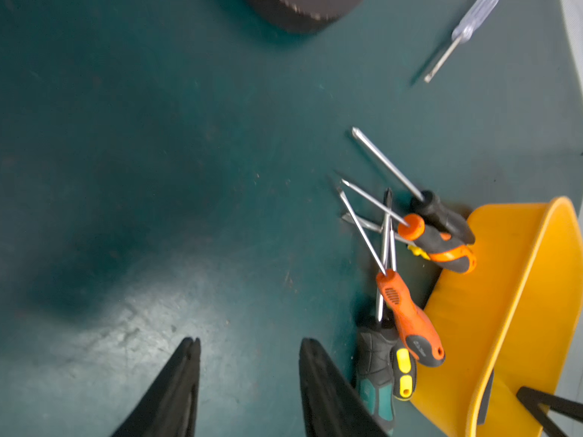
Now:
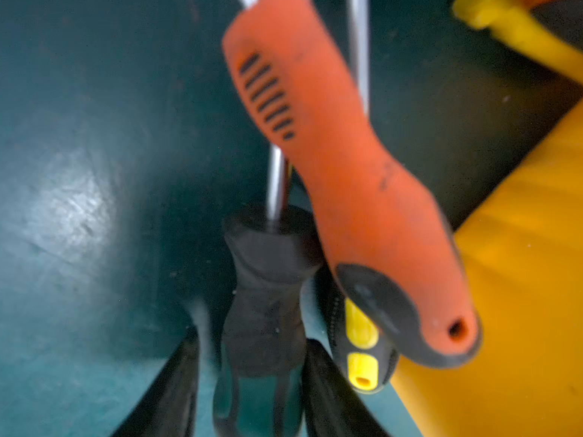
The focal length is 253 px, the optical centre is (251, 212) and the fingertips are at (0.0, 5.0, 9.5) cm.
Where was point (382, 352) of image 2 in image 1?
[413, 373]
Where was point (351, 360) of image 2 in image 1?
[401, 380]
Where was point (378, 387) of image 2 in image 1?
[411, 394]
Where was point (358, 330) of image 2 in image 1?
[404, 368]
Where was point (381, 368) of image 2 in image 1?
[413, 381]
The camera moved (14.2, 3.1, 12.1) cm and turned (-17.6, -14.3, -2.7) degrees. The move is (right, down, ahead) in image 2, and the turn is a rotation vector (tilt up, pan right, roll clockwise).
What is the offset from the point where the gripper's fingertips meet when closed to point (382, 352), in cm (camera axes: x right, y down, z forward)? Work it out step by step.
In image 1: (413, 373)
Lens distortion: small, but non-square pixels can throw off triangulation
Estimated depth: about 8.3 cm
Right of the camera: about 4.3 cm
Down from the camera: about 4.3 cm
Offset = (right, down, depth) - fingertips = (4.3, 4.3, 8.3) - (0.0, 5.0, 9.5) = (4.3, -0.7, -1.2) cm
If I closed now, would that point be between the fingertips? maybe
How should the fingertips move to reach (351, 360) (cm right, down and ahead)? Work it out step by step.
In image 1: (401, 380)
Lens distortion: small
Corrected for the turn = (401, 380) rotated by (17.6, 14.3, 2.7) degrees = (461, 312)
Parallax in x = 461 - 351 = 110 px
Pixels from centre = 461 - 251 = 210 px
Depth = (focal length * move right - pixels from centre * move ahead) / parallax = (253 * 14.2 - 210 * 12.1) / 110 = (3592.6 - 2541) / 110 = 1051.6 / 110 = 9.6 cm
Right of the camera: about 3.8 cm
Down from the camera: about 5.3 cm
Offset = (right, down, depth) - fingertips = (3.8, 5.3, 9.6) - (0.0, 5.0, 9.5) = (3.8, 0.3, 0.1) cm
If I closed now, would that point be between the fingertips? maybe
